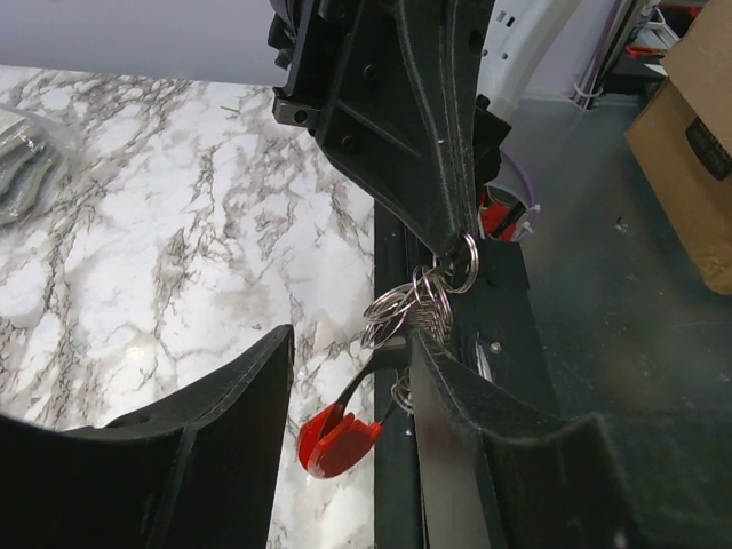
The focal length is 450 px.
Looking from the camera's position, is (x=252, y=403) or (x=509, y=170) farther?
(x=509, y=170)

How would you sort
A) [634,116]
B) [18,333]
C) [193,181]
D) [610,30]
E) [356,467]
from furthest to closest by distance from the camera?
1. [634,116]
2. [610,30]
3. [193,181]
4. [18,333]
5. [356,467]

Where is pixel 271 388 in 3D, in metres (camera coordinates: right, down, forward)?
(-0.025, 0.028, 0.116)

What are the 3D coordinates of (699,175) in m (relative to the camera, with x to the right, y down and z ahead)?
(0.366, -0.116, 0.490)

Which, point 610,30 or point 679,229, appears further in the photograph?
point 610,30

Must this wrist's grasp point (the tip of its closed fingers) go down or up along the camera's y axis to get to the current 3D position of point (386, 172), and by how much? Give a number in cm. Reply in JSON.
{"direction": "up", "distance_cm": 6.3}

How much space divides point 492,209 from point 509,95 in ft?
0.576

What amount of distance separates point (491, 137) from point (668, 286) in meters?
0.268

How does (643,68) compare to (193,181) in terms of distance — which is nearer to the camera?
(193,181)

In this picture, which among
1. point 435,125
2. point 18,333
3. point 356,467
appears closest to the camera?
point 435,125

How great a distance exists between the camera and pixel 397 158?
0.578 feet

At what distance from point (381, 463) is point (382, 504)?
0.098 ft

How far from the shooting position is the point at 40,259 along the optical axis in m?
0.439

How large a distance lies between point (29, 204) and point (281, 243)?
0.266 metres

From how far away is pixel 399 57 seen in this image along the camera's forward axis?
17.0 cm

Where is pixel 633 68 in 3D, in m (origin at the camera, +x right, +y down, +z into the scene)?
(0.431, -0.346, 0.724)

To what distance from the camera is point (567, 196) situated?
22.15 inches

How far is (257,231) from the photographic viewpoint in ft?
1.595

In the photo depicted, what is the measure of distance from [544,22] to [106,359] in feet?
1.516

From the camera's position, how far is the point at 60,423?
1.138 feet

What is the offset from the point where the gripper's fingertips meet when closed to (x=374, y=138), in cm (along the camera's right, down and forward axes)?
(0.9, -7.8, 3.9)

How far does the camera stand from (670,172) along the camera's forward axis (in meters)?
0.532

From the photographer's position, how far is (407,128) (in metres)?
0.169

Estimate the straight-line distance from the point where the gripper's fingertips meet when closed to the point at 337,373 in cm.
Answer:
25.3

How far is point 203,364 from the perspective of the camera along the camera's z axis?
388mm

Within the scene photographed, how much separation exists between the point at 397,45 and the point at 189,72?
63.6 centimetres

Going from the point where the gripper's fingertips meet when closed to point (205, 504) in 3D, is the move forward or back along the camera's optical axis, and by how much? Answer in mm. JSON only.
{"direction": "back", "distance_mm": 78}
